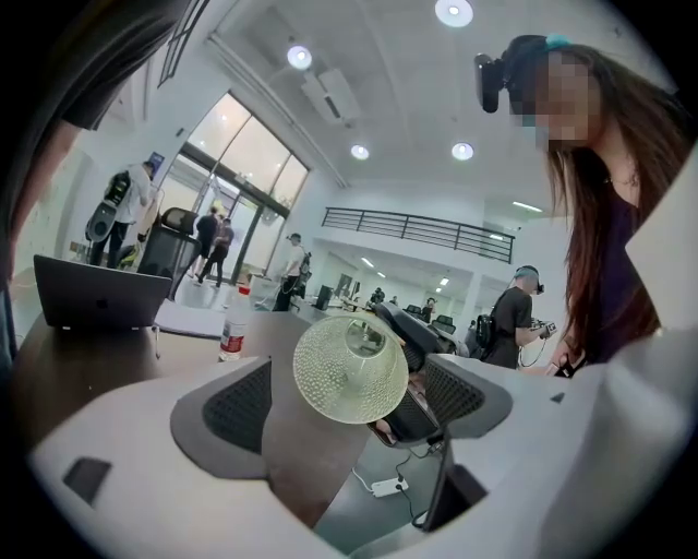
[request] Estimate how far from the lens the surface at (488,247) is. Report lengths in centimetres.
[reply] About 347.8 centimetres.
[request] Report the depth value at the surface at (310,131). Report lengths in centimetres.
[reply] About 356.7 centimetres.
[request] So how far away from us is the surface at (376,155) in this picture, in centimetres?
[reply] About 425.3 centimetres.
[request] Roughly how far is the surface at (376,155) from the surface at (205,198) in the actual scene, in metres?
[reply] About 4.613 metres.
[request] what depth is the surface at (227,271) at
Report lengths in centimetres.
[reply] About 355.1 centimetres.
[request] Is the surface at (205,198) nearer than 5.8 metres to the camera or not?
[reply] Yes.
